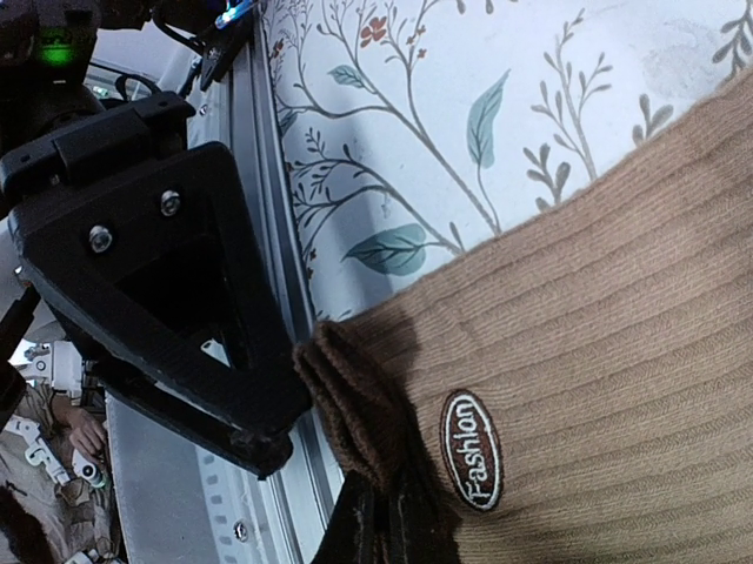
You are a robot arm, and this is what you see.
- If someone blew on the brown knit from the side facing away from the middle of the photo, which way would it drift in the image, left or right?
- left
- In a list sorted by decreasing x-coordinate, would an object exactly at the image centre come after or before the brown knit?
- after
